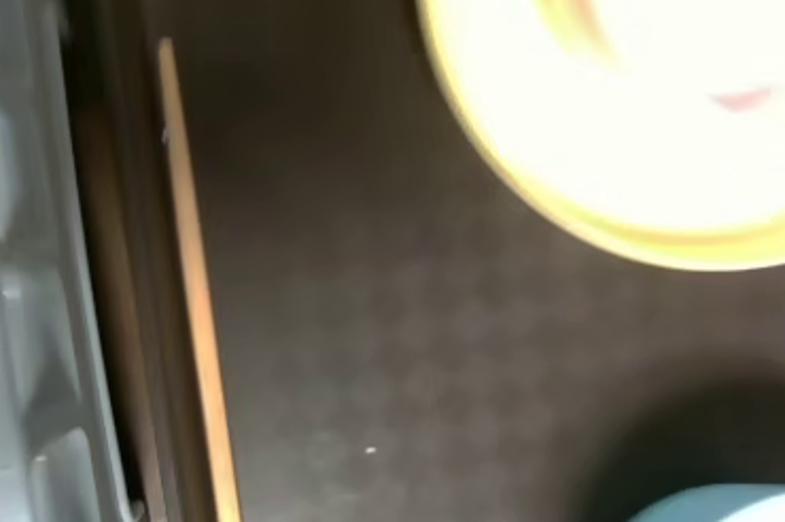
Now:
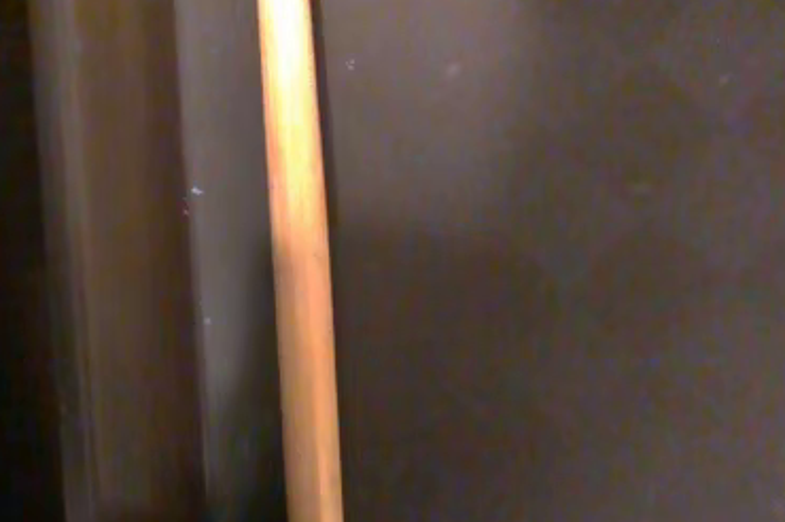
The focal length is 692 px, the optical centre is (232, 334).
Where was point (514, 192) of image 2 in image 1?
[307, 252]
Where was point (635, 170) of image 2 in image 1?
[347, 242]
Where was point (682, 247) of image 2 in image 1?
[365, 268]
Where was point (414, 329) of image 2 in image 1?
[276, 307]
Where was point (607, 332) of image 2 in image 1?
[344, 301]
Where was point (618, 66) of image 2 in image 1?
[337, 206]
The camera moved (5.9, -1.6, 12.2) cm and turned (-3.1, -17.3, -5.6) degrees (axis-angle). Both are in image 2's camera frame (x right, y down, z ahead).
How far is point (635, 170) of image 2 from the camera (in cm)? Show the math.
Same point in image 1: (347, 242)
Lens distortion: small
Without the rotation = (347, 242) rotated by (3.1, 17.3, 5.6) degrees = (594, 215)
Parallax in y = 215 - 170 = 45 px
Pixels from centre = 215 - 334 = -119 px
Depth = (focal length * move down - pixels from centre * move ahead) / parallax = (692 * (-1.6) - (-119) * 12.2) / 45 = (-1107.2 - (-1451.8)) / 45 = 344.6 / 45 = 7.7 cm
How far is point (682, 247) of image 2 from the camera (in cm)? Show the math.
Same point in image 1: (365, 268)
Lens distortion: small
Without the rotation = (365, 268) rotated by (3.1, 17.3, 5.6) degrees = (613, 246)
Parallax in x = 613 - 682 = -69 px
Pixels from centre = 613 - 232 = 381 px
Depth = (focal length * move right - pixels from centre * move ahead) / parallax = (692 * 5.9 - 381 * 12.2) / (-69) = (4082.8 - 4648.2) / (-69) = -565.4 / (-69) = 8.2 cm
